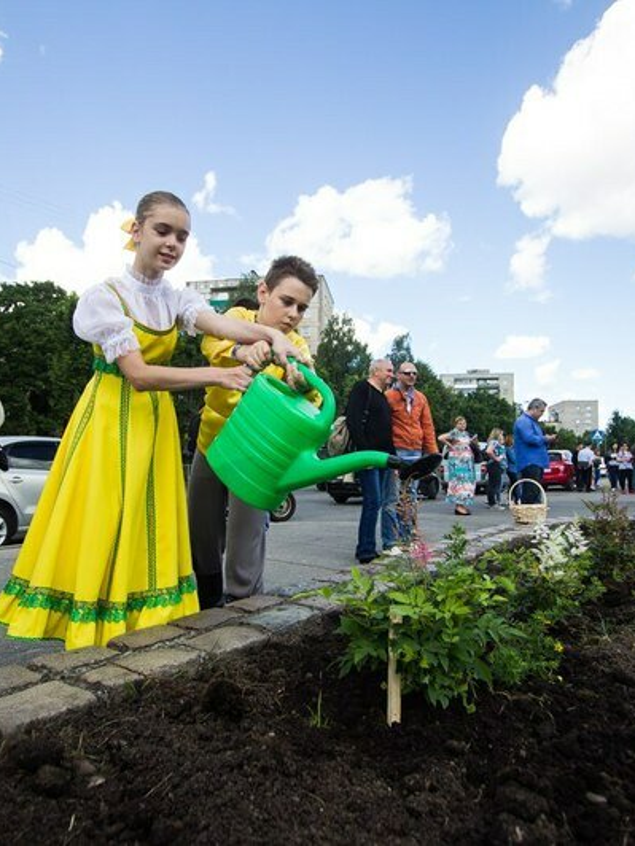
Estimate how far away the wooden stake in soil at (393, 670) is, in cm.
153.7
